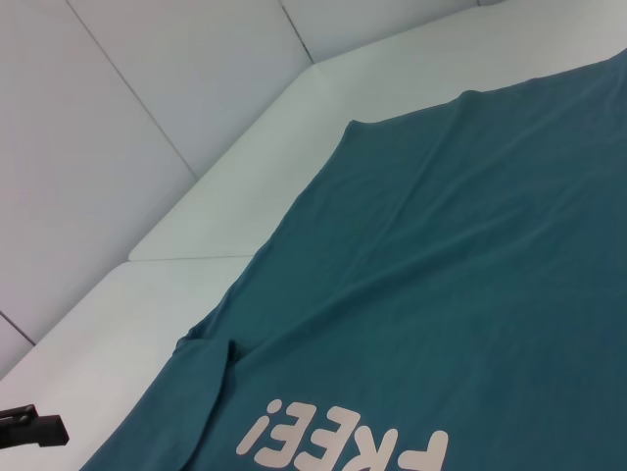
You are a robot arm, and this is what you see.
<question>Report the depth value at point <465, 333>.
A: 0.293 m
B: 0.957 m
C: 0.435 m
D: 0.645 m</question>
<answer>C</answer>
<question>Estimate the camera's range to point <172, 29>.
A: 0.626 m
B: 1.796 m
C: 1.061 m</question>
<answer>C</answer>
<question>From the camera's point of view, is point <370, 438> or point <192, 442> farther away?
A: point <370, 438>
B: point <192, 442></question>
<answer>B</answer>
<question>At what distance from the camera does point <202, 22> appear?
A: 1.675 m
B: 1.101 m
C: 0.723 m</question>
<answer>B</answer>
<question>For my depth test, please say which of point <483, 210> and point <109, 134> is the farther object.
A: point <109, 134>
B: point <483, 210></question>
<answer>A</answer>
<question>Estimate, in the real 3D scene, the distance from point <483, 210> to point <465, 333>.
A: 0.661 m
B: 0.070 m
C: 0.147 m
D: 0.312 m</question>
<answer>C</answer>
